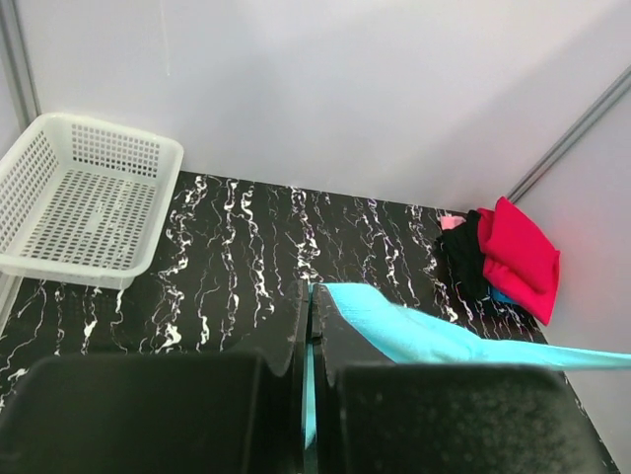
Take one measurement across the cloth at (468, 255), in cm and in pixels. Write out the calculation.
Actual span ≈ 8.2 cm
Edge pixels: (450, 257), (482, 254)
Span in the image = √((482 - 450)² + (257 - 254)²) = 32 px
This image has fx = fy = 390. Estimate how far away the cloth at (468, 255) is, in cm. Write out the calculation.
Depth = focal length · actual span / span in the image = 390 · 8.2 / 32 = 99.9 cm
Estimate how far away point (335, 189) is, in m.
1.017
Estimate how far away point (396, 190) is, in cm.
105.3
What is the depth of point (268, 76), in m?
0.738
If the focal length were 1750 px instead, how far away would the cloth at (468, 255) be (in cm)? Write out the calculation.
Depth = focal length · actual span / span in the image = 1750 · 8.2 / 32 = 448.4 cm
